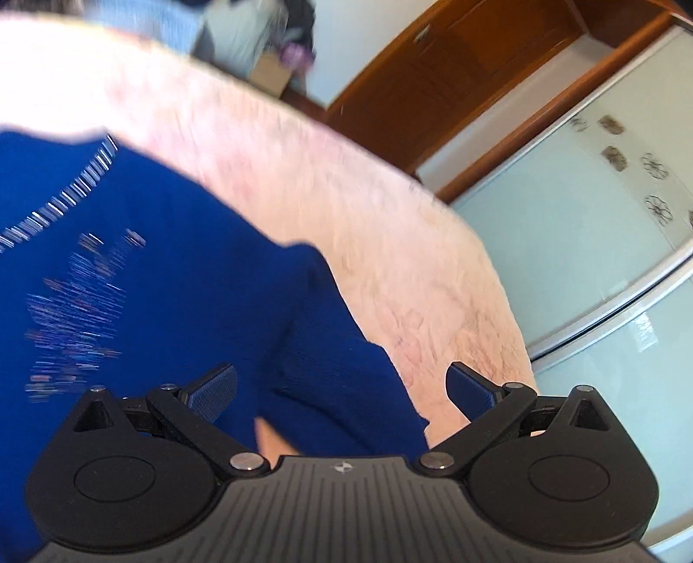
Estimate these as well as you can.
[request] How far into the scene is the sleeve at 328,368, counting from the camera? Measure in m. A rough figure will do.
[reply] roughly 0.24 metres
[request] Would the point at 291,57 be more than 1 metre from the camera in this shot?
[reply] yes
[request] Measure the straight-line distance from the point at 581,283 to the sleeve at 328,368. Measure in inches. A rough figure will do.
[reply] roughly 38 inches
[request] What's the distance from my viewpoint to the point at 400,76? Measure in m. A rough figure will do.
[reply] roughly 1.82 metres
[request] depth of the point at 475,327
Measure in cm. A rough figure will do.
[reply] roughly 47 centimetres
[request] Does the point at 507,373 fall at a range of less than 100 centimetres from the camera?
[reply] yes
